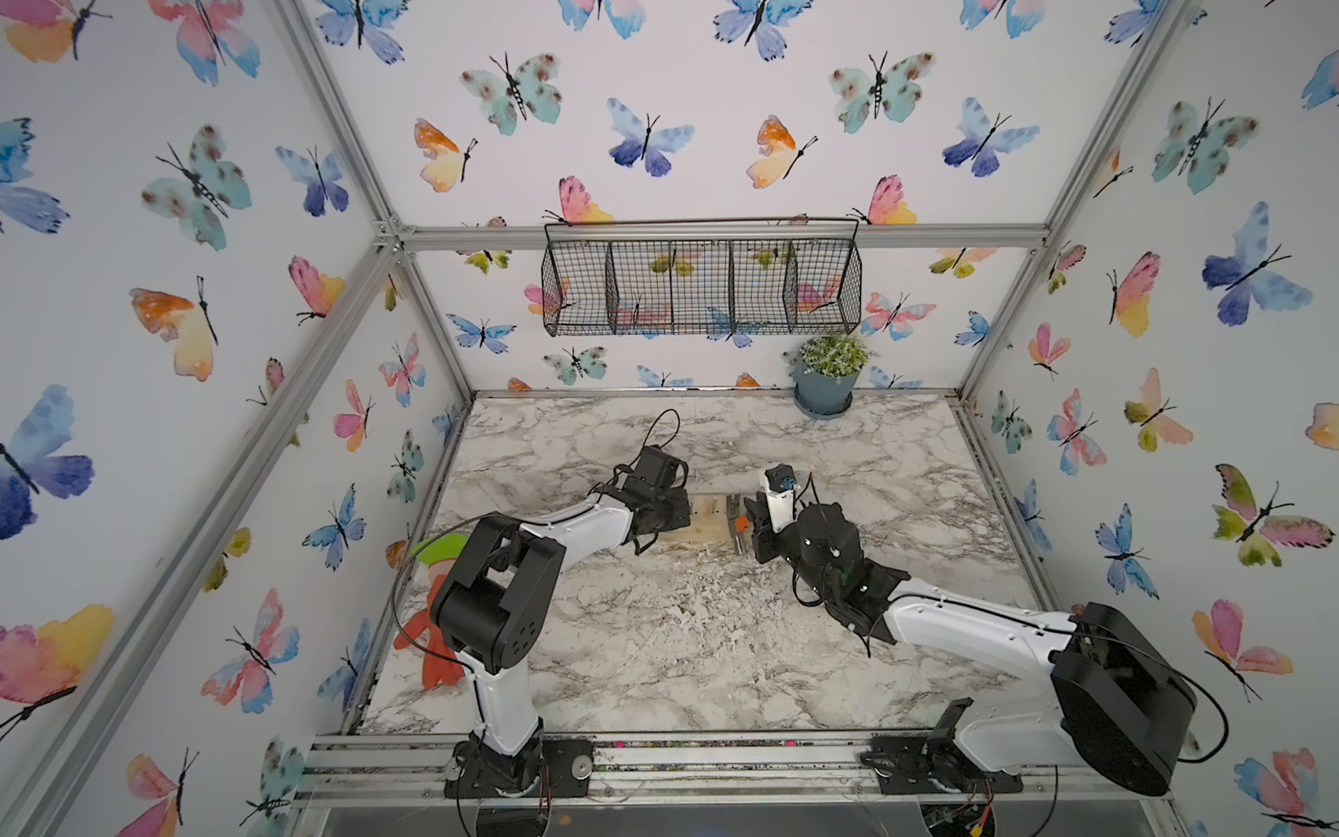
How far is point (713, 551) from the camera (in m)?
0.979
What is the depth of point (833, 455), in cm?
112.9
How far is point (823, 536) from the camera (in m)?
0.615
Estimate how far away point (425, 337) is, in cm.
109.1
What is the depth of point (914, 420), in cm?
118.7
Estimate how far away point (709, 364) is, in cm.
120.7
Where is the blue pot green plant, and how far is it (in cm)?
(836, 360), 107.2 cm
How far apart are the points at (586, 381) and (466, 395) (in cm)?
28.3
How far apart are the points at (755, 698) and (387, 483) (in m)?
0.766
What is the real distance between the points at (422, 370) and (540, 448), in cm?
29.1
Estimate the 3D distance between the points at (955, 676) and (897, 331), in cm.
69.4
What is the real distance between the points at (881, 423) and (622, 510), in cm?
73.4
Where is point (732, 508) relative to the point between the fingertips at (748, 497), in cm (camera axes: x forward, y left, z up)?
12.7, 1.5, -3.3
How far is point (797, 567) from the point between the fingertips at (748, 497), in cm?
16.0
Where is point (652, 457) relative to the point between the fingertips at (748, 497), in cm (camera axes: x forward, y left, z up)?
-5.2, 14.8, 6.5
